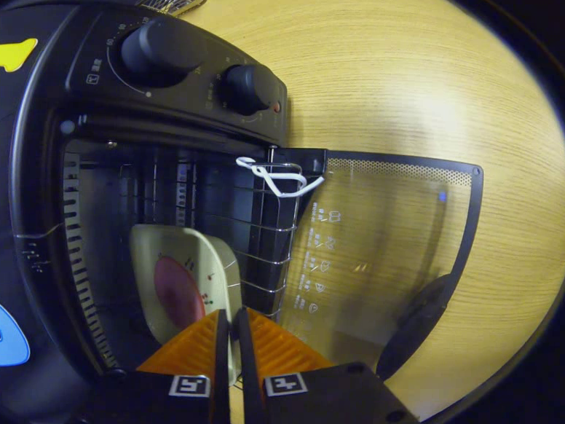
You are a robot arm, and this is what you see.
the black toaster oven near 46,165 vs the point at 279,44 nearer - The black toaster oven near 46,165.
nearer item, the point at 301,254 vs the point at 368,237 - The point at 368,237.
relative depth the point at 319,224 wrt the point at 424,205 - 4.4 cm.
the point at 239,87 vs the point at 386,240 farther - The point at 386,240.
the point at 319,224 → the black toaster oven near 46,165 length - 19.4 cm.
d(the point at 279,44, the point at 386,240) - 24.1 cm.
